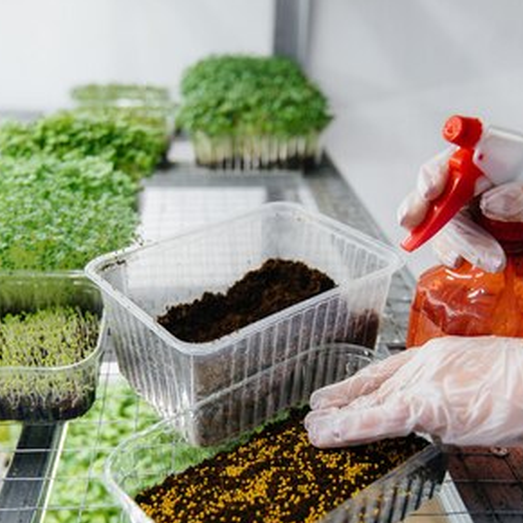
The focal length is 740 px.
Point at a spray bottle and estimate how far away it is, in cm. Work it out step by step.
Location: (469, 282)
Endpoints: (478, 334), (493, 128)
Size in pixels = √((493 − 478)² + (334 − 128)²) = 207 px
Actual size ≈ 14.0 cm
Depth = focal length × actual size ÷ size in pixels = 740 × 14.0 ÷ 207 = 50.0 cm
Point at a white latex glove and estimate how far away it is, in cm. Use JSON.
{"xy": [511, 401], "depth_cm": 42.2}
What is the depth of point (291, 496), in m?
0.428
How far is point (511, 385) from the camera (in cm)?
42.5
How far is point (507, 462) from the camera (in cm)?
50.0
